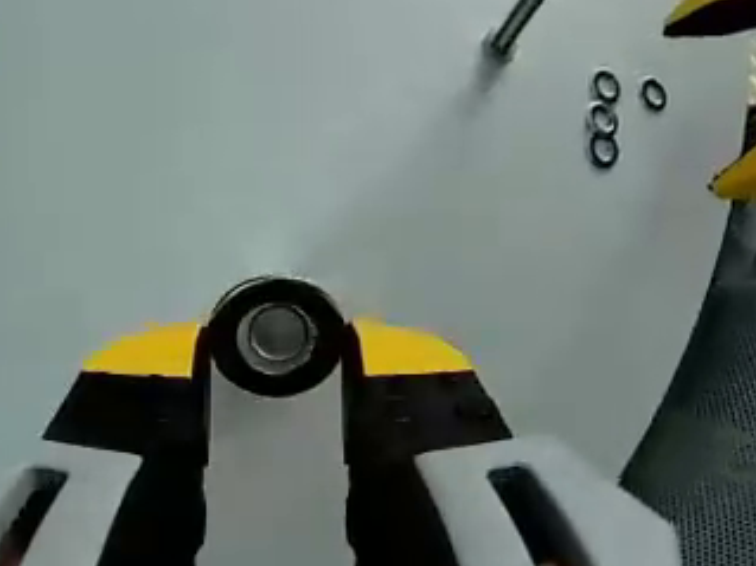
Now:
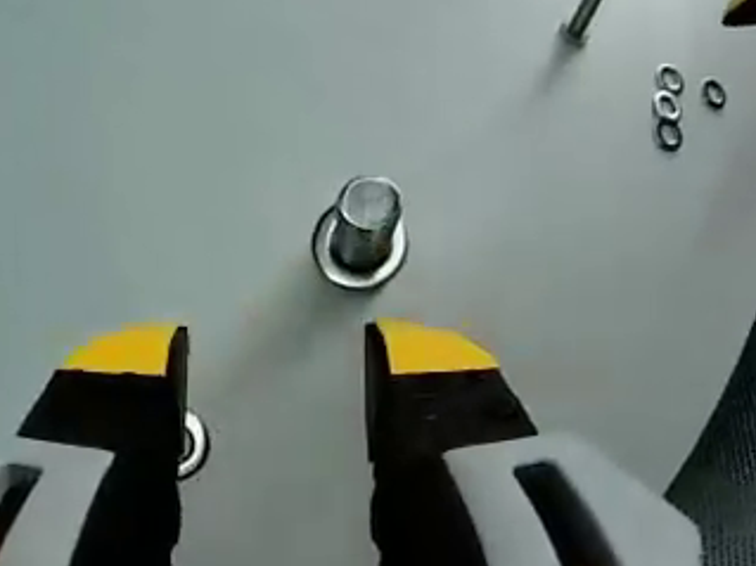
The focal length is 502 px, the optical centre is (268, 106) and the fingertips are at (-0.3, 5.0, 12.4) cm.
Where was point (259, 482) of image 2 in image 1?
[243, 497]
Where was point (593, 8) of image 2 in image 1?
[520, 26]
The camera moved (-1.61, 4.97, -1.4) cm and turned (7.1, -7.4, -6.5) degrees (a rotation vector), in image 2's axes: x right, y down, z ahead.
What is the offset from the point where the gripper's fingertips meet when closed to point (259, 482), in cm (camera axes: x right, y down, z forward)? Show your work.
Match in image 1: (243, 497)
Lens distortion: too large to triangulate
Depth ≈ 15.5 cm
Right of the camera ≈ -0.4 cm
Down from the camera ≈ 14.7 cm
From the fingertips = (right, down, depth) - fingertips = (-0.4, 14.7, 15.5) - (-0.3, 5.0, 12.4) = (-0.1, 9.7, 3.1) cm
Would the fingertips close on that exact spot? no
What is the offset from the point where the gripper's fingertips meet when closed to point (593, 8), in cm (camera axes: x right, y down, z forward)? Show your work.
Match in image 1: (520, 26)
Lens distortion: too large to triangulate
Depth ≈ 20.6 cm
Right of the camera ≈ 16.0 cm
Down from the camera ≈ -4.8 cm
From the fingertips = (right, down, depth) - fingertips = (16.0, -4.8, 20.6) - (-0.3, 5.0, 12.4) = (16.3, -9.8, 8.2) cm
Would the fingertips close on that exact spot? no
